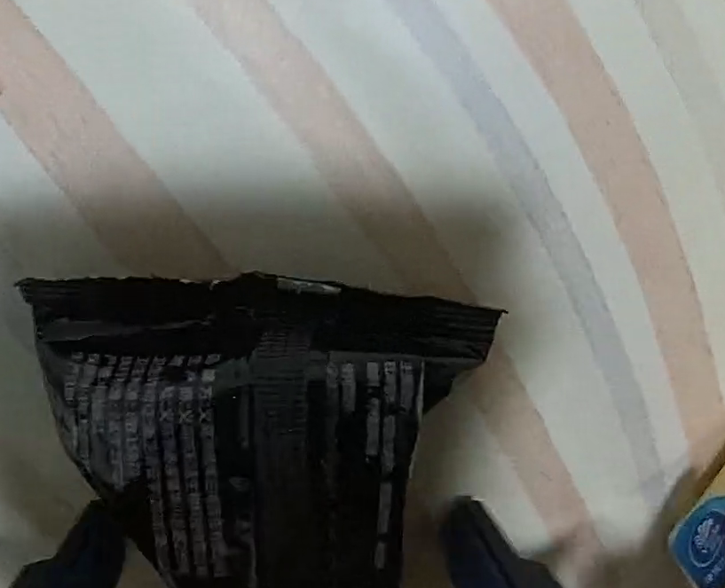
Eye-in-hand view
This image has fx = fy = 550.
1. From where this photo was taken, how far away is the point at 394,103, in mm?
The point at 394,103 sits about 86 mm away.
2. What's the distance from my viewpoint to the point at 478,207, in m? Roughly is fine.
I'd estimate 0.09 m.
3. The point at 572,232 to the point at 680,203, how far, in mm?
~28 mm
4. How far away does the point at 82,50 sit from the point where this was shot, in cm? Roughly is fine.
Maybe 8 cm.
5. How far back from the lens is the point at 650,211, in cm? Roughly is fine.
The depth is 10 cm.
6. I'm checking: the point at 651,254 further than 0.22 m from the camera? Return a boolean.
false
